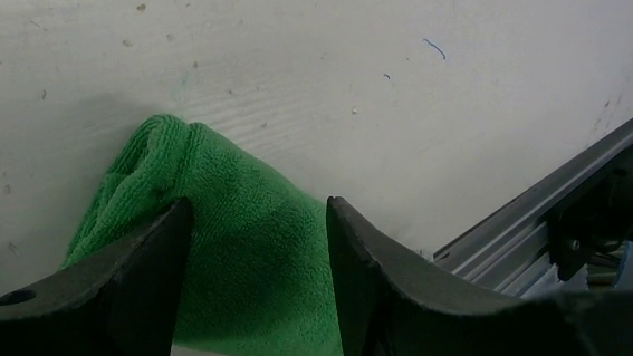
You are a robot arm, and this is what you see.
<question>Tell the distance of the fingers tips to the green towel at [257, 296]. In centimetres, please.</question>
<answer>4</answer>
